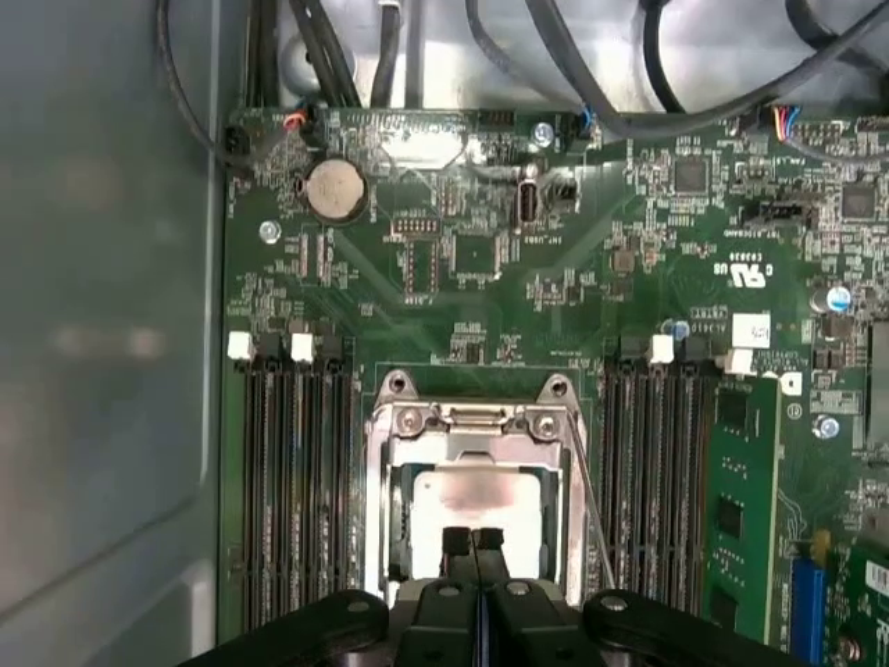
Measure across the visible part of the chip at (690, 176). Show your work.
Real span ≈ 1.2 cm
Endpoints: (690, 159), (690, 193)
Apparent span = 193 − 159 = 34 px
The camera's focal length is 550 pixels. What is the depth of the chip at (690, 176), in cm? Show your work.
Distance from the camera = focal length × real span / apparent span = 550 × 1.2 / 34 = 19.4 cm
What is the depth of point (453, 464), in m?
0.185
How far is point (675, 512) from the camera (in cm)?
18.7
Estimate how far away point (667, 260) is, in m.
0.190
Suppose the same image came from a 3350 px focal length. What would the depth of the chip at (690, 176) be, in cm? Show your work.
Distance from the camera = focal length × real span / apparent span = 3350 × 1.2 / 34 = 118.2 cm
